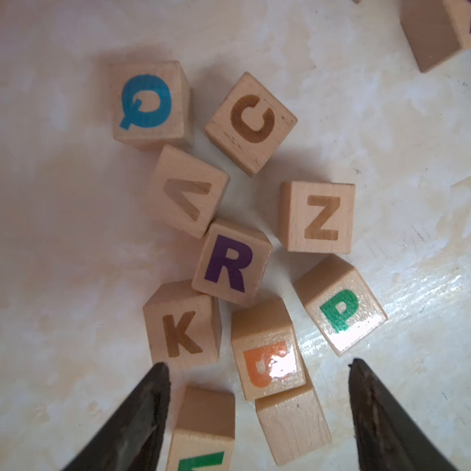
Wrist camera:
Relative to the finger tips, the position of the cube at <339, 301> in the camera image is higher.
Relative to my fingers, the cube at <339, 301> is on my right.
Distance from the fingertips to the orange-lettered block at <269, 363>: 4 cm.
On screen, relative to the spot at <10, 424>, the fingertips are higher.
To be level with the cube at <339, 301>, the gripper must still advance 4 cm.
